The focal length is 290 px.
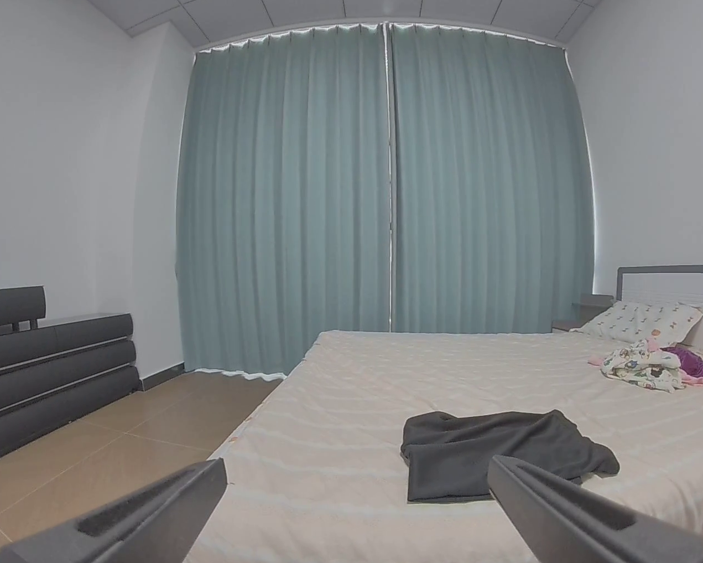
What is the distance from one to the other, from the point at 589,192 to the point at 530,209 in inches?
24.07

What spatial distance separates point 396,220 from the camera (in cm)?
201.8

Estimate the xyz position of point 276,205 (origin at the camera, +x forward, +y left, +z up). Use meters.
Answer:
(2.100, 0.552, 0.571)

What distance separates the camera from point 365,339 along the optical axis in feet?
4.681

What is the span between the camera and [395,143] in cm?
202.1

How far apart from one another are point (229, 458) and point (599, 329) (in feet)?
6.335

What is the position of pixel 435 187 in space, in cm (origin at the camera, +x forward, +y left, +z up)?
(199.5, -59.5, 67.8)

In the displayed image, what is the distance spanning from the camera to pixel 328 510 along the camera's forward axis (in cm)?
28.7

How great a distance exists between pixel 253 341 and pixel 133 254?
1079 mm

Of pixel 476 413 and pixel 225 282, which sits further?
pixel 225 282

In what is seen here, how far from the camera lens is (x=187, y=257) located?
2160mm

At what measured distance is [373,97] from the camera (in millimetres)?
2032

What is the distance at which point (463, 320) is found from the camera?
6.489 feet

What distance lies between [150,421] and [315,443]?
136.1cm

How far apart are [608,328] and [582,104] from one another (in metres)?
1.919

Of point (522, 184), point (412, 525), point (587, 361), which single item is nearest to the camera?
point (412, 525)

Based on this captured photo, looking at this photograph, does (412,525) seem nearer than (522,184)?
Yes

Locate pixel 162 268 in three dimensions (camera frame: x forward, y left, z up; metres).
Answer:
(1.976, 1.445, 0.138)

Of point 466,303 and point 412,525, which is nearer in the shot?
point 412,525

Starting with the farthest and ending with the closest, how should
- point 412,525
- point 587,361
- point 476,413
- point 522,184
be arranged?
1. point 522,184
2. point 587,361
3. point 476,413
4. point 412,525

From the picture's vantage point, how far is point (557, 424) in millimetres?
443

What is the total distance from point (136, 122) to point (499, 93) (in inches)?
107.81

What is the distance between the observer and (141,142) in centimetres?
170.7
